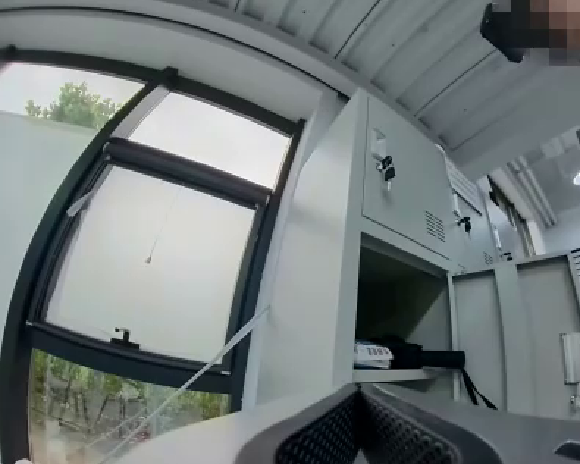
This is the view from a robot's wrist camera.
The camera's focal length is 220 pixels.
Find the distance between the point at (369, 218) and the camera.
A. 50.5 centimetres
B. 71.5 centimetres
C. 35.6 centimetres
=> C
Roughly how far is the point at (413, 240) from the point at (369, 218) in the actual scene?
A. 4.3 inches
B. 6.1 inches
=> A
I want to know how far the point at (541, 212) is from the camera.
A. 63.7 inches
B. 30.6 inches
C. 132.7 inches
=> C
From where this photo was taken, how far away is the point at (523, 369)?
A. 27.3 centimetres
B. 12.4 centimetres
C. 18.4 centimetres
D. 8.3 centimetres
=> C
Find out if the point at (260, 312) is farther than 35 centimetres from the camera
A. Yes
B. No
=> A
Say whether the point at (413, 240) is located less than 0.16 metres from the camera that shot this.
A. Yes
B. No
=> B
